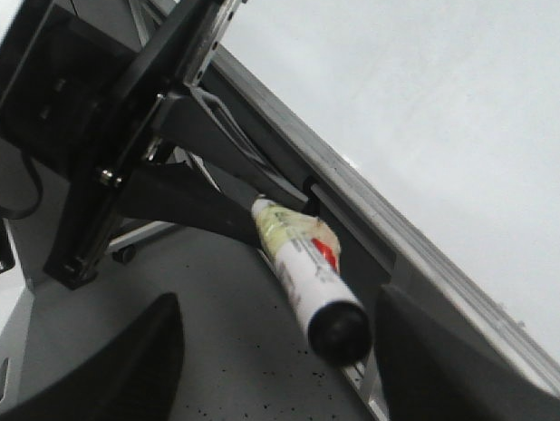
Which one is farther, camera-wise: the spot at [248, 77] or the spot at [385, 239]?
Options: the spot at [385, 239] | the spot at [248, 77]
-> the spot at [248, 77]
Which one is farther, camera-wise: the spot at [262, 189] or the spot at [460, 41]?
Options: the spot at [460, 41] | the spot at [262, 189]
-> the spot at [460, 41]
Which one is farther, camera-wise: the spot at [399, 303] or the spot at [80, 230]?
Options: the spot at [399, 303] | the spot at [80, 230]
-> the spot at [80, 230]
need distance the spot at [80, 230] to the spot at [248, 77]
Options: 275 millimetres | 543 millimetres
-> 275 millimetres
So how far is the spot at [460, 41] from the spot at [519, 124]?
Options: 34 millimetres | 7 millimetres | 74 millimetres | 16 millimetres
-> 74 millimetres
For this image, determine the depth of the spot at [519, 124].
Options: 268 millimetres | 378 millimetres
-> 268 millimetres
